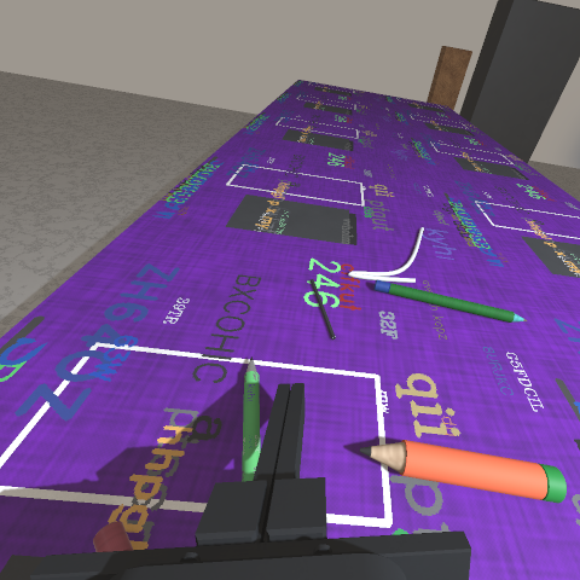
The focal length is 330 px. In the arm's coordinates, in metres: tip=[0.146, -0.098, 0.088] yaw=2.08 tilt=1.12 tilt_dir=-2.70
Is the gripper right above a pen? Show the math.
Pen: at (447, 301)
Going straight down, the gripper lands at: (289, 420)
Gap right in the image ≈ 0.134 m
Gap up in the image ≈ 0.115 m
Image right, in the arm's axes = (cos(yaw), sin(yaw)) = (cos(2.08), sin(2.08)) = (-0.487, 0.873)
Image up, in the arm's axes = (-sin(yaw), cos(yaw)) = (-0.873, -0.487)
Move = gap right × image right + gap up × image up = 0.134 × (-0.487, 0.873) + 0.115 × (-0.873, -0.487) = (-0.166, 0.061) m
New position = tip + move = (0.146, -0.098) + (-0.166, 0.061) = (-0.020, -0.037) m
Length of the move = √((-0.166)² + 0.061²) = 0.177 m
Lined up (within 0.02 m)? 0.177 ≥ 0.02, so no
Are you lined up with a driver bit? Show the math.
Driver bit: at (323, 309)
Going straight down, the gripper lands at: (289, 420)
Gap right in the image ≈ 0.021 m
Gap up in the image ≈ 0.097 m
Image right, in the arm's axes = (cos(yaw), sin(yaw)) = (cos(2.08), sin(2.08)) = (-0.487, 0.873)
Image up, in the arm's axes = (-sin(yaw), cos(yaw)) = (-0.873, -0.487)
Move = gap right × image right + gap up × image up = 0.021 × (-0.487, 0.873) + 0.097 × (-0.873, -0.487) = (-0.095, -0.029) m
New position = tip + move = (0.146, -0.098) + (-0.095, -0.029) = (0.051, -0.127) m
Length of the move = √((-0.095)² + (-0.029)²) = 0.099 m
Lined up (within 0.02 m)? 0.099 ≥ 0.02, so no
